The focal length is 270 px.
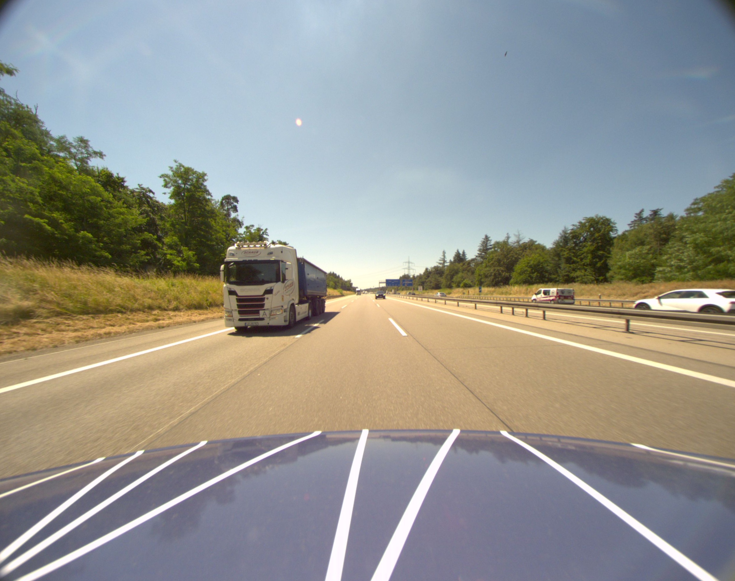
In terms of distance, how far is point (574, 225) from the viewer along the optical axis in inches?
2577

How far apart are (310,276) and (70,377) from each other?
10.8 metres

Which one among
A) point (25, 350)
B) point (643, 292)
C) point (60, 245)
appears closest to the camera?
point (25, 350)

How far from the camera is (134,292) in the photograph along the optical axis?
49.4ft

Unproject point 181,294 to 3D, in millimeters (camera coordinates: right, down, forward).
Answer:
(-13333, 275, 19122)

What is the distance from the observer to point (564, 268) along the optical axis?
197 ft

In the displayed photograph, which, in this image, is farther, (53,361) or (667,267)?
(667,267)

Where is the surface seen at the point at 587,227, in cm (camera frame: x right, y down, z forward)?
(4925, -1408, 6113)

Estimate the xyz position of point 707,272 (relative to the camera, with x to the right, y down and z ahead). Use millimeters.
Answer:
(38641, -2062, 31044)

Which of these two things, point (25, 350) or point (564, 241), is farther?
point (564, 241)

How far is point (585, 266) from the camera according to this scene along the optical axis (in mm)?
61483

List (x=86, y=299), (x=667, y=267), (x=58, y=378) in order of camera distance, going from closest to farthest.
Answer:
(x=58, y=378), (x=86, y=299), (x=667, y=267)

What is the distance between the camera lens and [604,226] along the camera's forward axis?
5896 cm

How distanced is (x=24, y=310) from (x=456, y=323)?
17.1 m

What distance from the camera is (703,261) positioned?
3191 cm

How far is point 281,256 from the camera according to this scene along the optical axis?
11.2 meters

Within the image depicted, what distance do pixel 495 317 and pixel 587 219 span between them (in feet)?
204

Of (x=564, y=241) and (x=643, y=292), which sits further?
(x=564, y=241)

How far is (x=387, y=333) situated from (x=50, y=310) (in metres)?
13.3

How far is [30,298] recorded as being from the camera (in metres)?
10.4

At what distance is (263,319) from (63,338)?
6.92 m

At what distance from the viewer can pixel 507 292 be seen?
56.6m

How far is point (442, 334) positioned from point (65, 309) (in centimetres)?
1526
